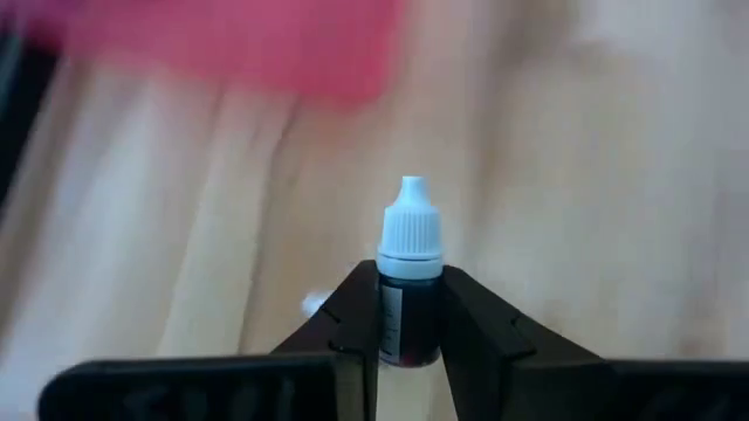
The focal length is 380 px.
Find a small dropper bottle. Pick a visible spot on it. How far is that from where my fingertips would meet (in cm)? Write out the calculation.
Where the fingertips would meet: pixel (412, 280), depth ~ 11.0 cm
Small dropper bottle: pixel (410, 250), depth ~ 9.2 cm
Ahead = object depth - fingertip depth = 9.2 - 11.0 = -1.8 cm
Right of the fingertips ~ -0.2 cm
Down from the fingertips ~ -1.0 cm
Total distance = sqrt(ahead**2 + right**2 + down**2) = sqrt((-1.8)**2 + (-0.2)**2 + (-1.0)**2) = 2.1 cm
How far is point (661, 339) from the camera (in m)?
0.18
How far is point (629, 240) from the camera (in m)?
0.18
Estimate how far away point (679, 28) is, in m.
0.20
